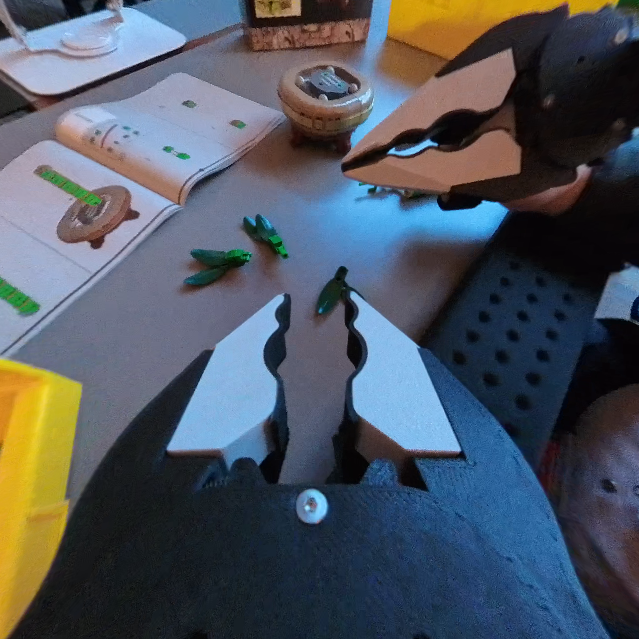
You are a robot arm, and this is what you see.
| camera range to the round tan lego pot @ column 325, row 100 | 26.9cm |
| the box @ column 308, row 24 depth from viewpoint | 39.8cm |
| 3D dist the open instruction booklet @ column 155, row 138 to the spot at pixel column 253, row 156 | 10.3cm |
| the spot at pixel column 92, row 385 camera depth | 19.0cm |
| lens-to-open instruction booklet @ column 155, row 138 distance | 28.8cm |
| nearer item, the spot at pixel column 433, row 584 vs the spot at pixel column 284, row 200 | the spot at pixel column 433, row 584 |
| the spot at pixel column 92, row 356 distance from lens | 19.8cm |
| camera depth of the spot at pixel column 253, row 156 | 30.5cm |
